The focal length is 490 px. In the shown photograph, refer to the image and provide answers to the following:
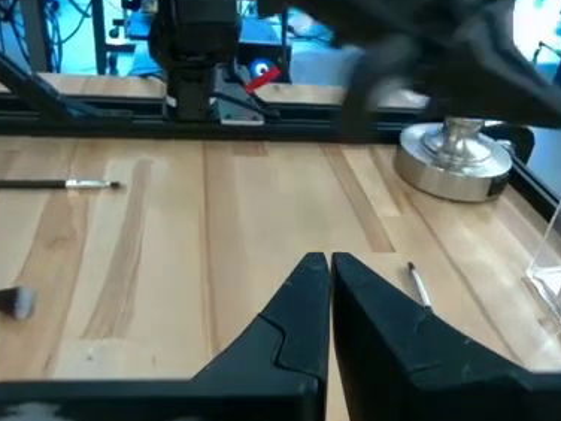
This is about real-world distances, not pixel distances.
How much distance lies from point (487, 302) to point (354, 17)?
0.250m

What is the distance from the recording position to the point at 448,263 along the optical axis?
42.7 cm

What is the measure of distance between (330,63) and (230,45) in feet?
9.946

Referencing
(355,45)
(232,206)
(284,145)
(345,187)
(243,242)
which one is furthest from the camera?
(284,145)

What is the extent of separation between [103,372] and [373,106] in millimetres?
228

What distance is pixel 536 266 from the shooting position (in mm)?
434

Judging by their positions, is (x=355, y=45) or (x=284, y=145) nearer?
(x=355, y=45)

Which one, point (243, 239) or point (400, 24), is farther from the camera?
point (243, 239)

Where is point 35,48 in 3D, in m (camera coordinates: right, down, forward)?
(-0.744, -0.492, 1.467)

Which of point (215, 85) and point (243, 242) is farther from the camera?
point (215, 85)

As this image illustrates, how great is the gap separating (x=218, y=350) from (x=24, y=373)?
118mm

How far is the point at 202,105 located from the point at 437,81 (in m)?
0.335

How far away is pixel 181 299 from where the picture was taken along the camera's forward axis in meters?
0.361

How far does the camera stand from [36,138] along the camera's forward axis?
53.0cm

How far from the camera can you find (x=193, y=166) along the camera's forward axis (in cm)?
51.5

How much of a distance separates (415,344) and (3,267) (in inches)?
14.86

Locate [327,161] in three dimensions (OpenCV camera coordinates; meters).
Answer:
(0.054, -0.056, 0.554)

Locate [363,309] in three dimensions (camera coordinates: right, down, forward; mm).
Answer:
(13, 16, 78)

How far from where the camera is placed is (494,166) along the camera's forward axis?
1.669 feet

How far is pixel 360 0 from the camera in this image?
0.904 ft

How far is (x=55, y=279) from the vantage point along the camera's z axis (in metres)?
0.364

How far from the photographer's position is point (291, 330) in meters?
0.070

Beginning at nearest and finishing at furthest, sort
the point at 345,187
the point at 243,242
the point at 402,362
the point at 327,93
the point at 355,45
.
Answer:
the point at 402,362
the point at 355,45
the point at 243,242
the point at 345,187
the point at 327,93
